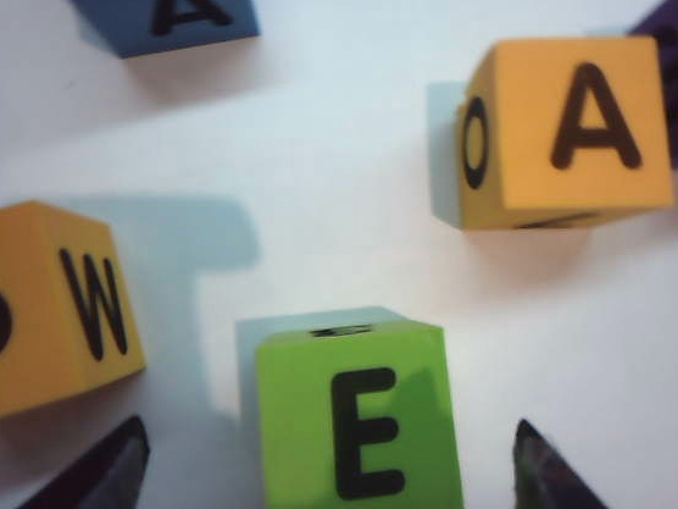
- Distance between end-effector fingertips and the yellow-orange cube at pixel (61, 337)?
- Something like 80 mm.
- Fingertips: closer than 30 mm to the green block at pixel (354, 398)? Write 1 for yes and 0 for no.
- 0
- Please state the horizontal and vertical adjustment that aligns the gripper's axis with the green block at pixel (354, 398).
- The gripper should go 2 mm right and 28 mm down.
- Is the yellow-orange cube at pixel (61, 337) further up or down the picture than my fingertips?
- In the picture, the yellow-orange cube at pixel (61, 337) appears further up.
